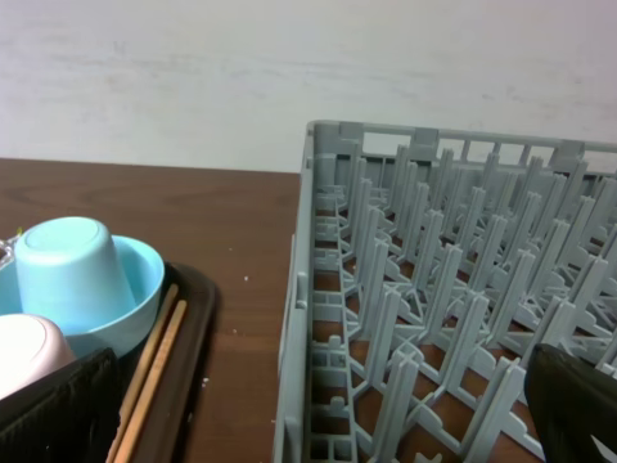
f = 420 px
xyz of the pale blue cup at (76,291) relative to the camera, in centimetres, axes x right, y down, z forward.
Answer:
(-15.0, 3.9, 26.2)
